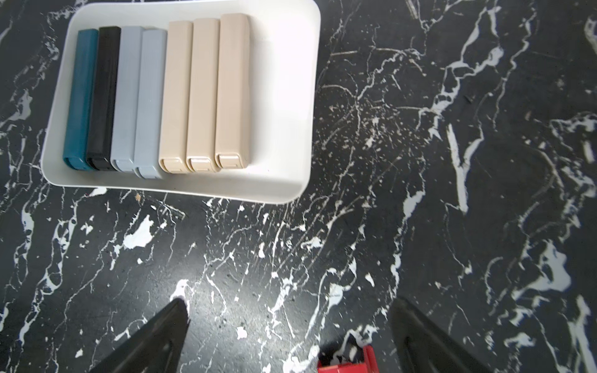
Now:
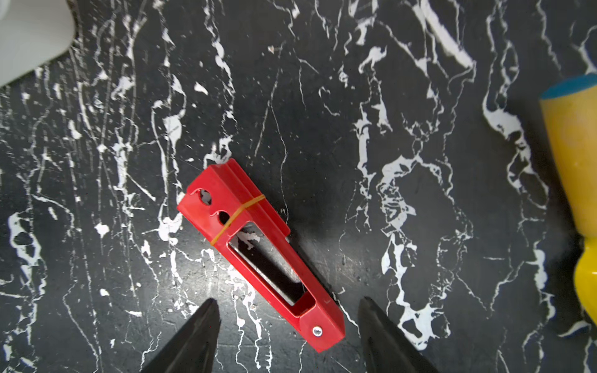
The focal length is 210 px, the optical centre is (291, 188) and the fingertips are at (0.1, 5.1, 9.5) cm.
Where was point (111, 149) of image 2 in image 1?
[280, 279]
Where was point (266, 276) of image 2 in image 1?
out of view
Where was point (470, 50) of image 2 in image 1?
out of view
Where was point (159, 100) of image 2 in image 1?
[334, 269]
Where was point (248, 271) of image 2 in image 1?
out of view
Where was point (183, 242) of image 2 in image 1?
out of view
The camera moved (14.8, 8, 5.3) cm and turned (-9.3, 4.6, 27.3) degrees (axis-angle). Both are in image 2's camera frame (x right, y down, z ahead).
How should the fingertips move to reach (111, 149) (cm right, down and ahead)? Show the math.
Same point in image 1: (280, 279)
Lens distortion: small
Corrected for the turn = (280, 279) rotated by (9.3, -4.6, -27.3) degrees = (298, 241)
Shift in x = 298 - 111 = 187 px
Pixels from centre = 298 - 291 = 7 px
Depth = (focal length * move right - pixels from centre * move ahead) / shift = (210 * 14.8 - 7 * 5.3) / 187 = (3108 - 37.1) / 187 = 3070.9 / 187 = 16.4 cm
Right of the camera ≈ -14.2 cm
Down from the camera ≈ -2.9 cm
From the fingertips = (right, down, depth) - fingertips = (-14.2, -2.9, 16.4) - (0.1, 5.1, 9.5) = (-14.3, -8.0, 6.9) cm
Between the fingers? no
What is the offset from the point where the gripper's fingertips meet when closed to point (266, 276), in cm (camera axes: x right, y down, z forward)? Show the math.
Same point in image 1: out of view, so can't triangulate
Estimated depth ≈ 16.9 cm
Right of the camera ≈ -2.1 cm
Down from the camera ≈ 6.6 cm
From the fingertips = (right, down, depth) - fingertips = (-2.1, 6.6, 16.9) - (0.1, 5.1, 9.5) = (-2.2, 1.5, 7.4) cm
Between the fingers? no
